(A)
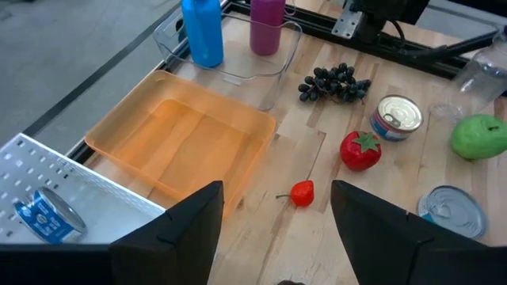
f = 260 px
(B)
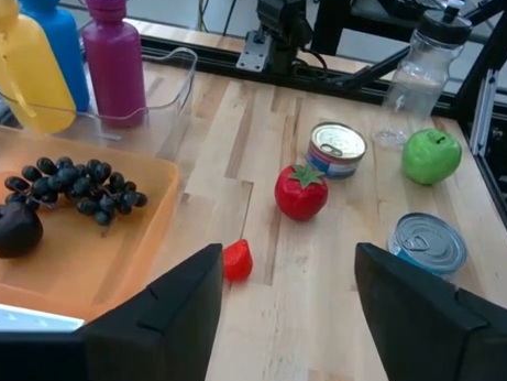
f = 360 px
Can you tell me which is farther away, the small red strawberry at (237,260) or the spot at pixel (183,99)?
the spot at pixel (183,99)
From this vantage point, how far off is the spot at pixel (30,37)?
40.8 centimeters
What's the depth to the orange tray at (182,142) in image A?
47.2 centimeters
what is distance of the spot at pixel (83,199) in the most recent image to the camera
40.8 centimeters
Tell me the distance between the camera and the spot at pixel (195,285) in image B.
7.5 centimeters
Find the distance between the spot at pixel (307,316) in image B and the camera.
36.8 centimeters
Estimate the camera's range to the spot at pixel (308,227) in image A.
39.9 centimeters
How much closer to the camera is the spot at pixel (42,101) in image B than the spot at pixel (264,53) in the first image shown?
16.6 centimeters
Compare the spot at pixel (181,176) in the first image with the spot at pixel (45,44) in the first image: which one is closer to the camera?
the spot at pixel (181,176) in the first image
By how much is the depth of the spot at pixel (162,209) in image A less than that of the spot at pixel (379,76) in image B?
38.3 centimeters
